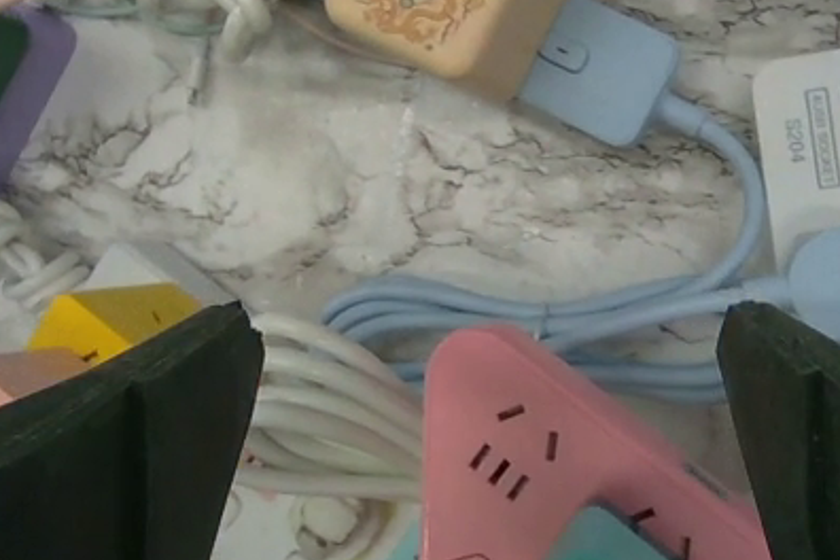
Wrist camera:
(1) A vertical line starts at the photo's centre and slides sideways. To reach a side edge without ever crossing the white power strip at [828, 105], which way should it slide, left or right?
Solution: left
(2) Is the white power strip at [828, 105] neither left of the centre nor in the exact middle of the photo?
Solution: yes
